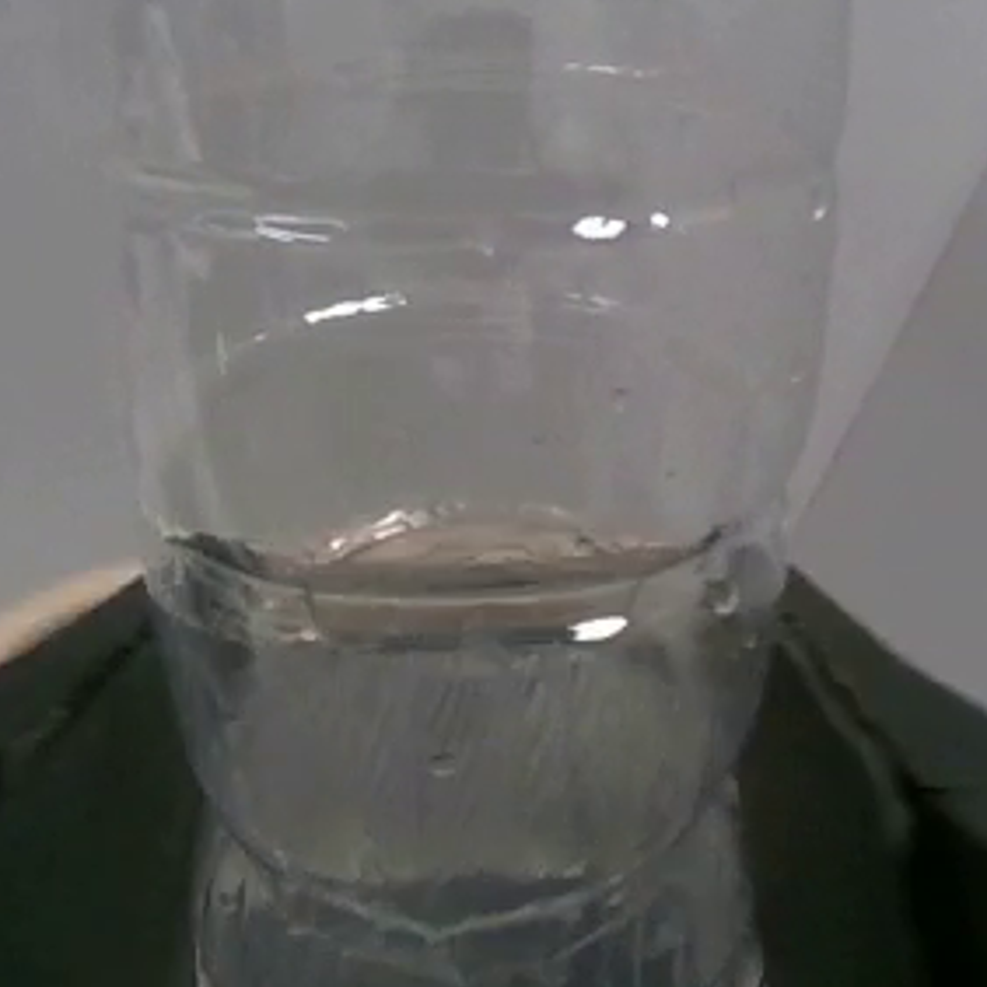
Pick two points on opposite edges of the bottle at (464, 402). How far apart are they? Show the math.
True size ≈ 31.1 cm
Edge pixels: (134, 402), (810, 402)
Apparent size = 810 − 134 = 676 px
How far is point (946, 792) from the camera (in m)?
0.082
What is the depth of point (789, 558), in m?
0.715
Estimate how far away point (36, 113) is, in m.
0.495
